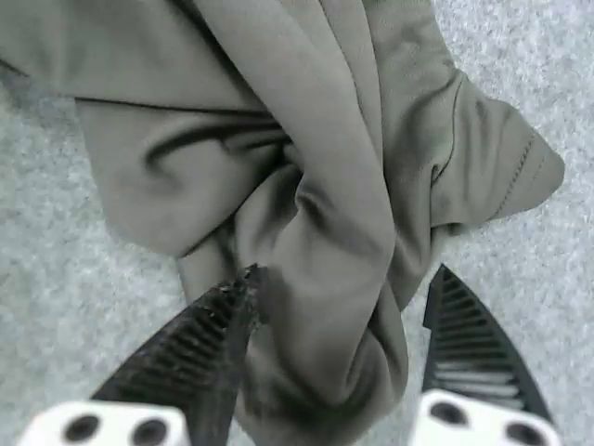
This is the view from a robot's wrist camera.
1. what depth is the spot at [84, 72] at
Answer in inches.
The spot at [84, 72] sits about 6.1 inches away.
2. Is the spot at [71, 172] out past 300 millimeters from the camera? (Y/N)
N
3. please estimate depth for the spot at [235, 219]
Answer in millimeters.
The spot at [235, 219] sits about 169 millimeters away.
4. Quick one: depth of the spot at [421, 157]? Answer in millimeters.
It's 179 millimeters away.
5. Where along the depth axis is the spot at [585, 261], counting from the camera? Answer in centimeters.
I'd say 20.5 centimeters.
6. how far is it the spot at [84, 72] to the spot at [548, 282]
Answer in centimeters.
~22.6 centimeters
